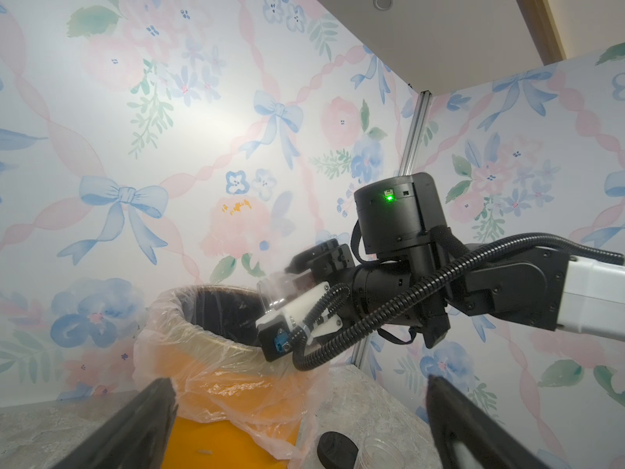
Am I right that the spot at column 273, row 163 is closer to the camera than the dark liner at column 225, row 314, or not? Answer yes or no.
no
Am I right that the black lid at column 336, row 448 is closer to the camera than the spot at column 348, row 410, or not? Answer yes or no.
yes
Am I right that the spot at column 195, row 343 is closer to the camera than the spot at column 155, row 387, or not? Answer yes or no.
no
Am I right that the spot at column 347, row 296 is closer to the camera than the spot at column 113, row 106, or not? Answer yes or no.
yes
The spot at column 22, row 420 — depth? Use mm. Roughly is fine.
It's roughly 394 millimetres from the lens.
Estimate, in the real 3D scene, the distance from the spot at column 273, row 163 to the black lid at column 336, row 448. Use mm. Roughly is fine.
They're about 618 millimetres apart.
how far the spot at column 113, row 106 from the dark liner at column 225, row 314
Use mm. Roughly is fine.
Straight line: 420 millimetres.
